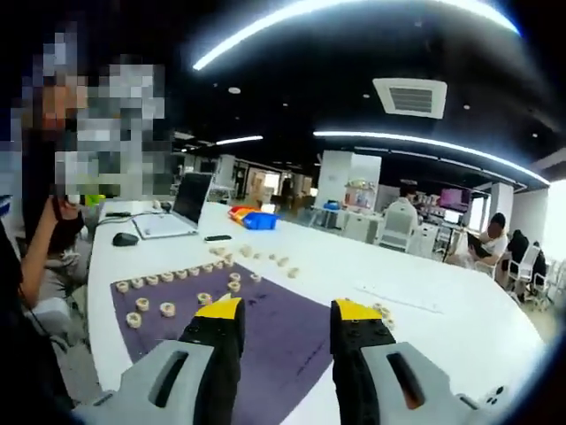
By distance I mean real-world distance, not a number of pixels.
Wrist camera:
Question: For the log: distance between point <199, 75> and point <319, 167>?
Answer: 4.37 m.

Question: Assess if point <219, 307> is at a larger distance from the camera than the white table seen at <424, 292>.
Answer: No.

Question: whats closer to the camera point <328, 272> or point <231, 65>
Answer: Point <328, 272>.

